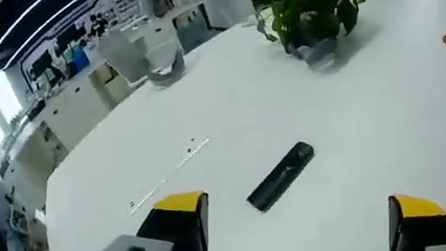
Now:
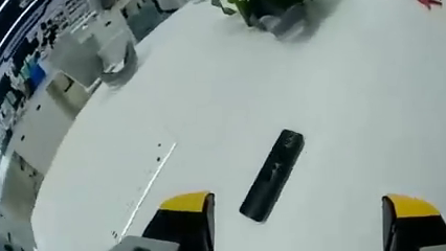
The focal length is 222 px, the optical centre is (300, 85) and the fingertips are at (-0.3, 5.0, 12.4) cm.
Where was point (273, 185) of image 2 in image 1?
[281, 183]
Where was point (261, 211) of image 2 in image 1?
[266, 202]
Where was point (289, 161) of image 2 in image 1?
[299, 166]
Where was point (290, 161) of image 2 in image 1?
[300, 166]
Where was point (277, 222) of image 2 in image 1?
[278, 214]
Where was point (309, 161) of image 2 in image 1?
[317, 168]
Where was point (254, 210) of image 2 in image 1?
[260, 201]
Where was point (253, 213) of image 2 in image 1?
[259, 203]
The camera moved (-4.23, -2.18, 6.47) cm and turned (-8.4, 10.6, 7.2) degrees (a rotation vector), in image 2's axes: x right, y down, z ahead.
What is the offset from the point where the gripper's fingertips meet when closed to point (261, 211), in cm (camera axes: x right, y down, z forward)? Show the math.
Same point in image 1: (266, 202)
Lens distortion: significant, but it mostly cancels in the depth
With the camera's turn undone = (266, 202) rotated by (8.4, -10.6, -7.2) degrees = (239, 172)
Shift in y = 172 - 211 = -39 px
Pixels from centre = 172 - 85 = 87 px
Depth = (focal length * move down - pixels from centre * move ahead) / shift = (222 * (-2.18) - 87 * 6.47) / (-39) = (-483.96 - 562.89) / (-39) = -1046.85 / (-39) = 26.8 cm
Right of the camera ≈ -5.5 cm
Down from the camera ≈ 17.5 cm
From the fingertips = (right, down, depth) - fingertips = (-5.5, 17.5, 26.8) - (-0.3, 5.0, 12.4) = (-5.2, 12.5, 14.4) cm
Would the fingertips close on that exact spot? no
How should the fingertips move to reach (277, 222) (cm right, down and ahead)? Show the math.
Same point in image 1: (278, 214)
Lens distortion: significant, but it mostly cancels in the depth
With the camera's turn undone = (278, 214) rotated by (8.4, -10.6, -7.2) degrees = (252, 181)
Shift in y = 181 - 222 = -41 px
Pixels from centre = 181 - 85 = 96 px
Depth = (focal length * move down - pixels from centre * move ahead) / shift = (222 * (-2.18) - 96 * 6.47) / (-41) = (-483.96 - 621.12) / (-41) = -1105.08 / (-41) = 27.0 cm
Right of the camera ≈ -3.2 cm
Down from the camera ≈ 19.3 cm
From the fingertips = (right, down, depth) - fingertips = (-3.2, 19.3, 27.0) - (-0.3, 5.0, 12.4) = (-2.9, 14.3, 14.6) cm
Would the fingertips close on that exact spot? no
